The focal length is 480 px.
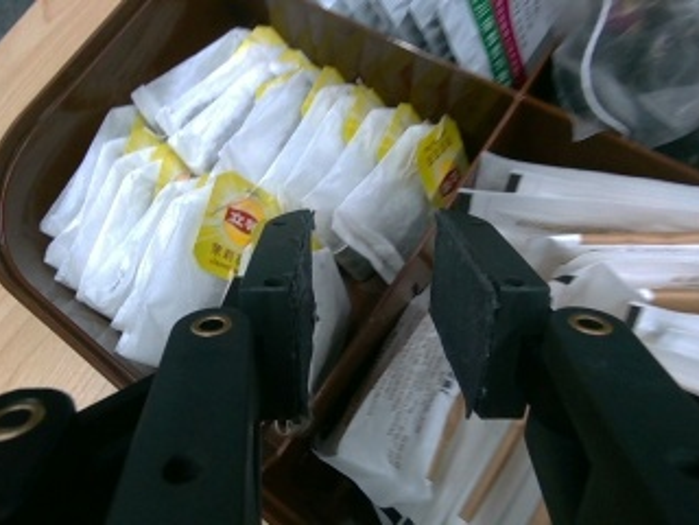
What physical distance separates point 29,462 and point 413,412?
0.274ft

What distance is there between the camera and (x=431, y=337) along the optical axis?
0.415ft

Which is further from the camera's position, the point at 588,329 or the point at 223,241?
the point at 223,241

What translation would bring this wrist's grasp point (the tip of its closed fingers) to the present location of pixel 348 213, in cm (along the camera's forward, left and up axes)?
(4.1, 0.4, 1.1)

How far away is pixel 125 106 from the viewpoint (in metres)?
0.172

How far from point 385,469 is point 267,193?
3.53 inches

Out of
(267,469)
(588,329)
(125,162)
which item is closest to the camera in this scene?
(588,329)

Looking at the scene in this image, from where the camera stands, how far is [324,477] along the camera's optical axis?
0.437 ft

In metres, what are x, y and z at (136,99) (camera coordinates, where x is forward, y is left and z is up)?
(0.172, 0.078, 0.060)

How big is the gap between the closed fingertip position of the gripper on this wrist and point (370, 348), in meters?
0.038

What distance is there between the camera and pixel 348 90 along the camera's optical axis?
0.561 feet

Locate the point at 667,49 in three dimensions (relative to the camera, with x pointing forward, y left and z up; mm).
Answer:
(120, -81, 54)

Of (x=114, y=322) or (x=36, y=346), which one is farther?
(x=36, y=346)

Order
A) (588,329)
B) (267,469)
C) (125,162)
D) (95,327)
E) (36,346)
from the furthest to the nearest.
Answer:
(36,346) → (125,162) → (95,327) → (267,469) → (588,329)

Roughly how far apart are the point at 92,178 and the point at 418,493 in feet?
0.466

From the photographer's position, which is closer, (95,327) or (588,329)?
(588,329)

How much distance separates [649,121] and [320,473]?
0.129m

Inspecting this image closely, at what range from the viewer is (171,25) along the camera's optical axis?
171 mm

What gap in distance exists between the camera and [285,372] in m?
0.082

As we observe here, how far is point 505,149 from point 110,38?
5.27 inches

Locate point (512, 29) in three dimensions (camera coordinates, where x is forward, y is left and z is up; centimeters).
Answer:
(14.6, -5.0, 7.2)

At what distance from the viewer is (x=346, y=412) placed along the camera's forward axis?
131 millimetres

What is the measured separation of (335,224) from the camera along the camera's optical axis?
0.487 feet

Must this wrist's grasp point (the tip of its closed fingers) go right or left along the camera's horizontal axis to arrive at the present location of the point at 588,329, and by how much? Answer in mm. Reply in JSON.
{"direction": "right", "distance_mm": 34}

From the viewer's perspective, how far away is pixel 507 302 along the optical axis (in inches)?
2.99

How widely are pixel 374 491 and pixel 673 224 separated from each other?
0.326 feet

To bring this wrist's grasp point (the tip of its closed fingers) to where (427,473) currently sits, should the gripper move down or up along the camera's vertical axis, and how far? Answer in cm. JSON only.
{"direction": "down", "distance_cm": 5.3}
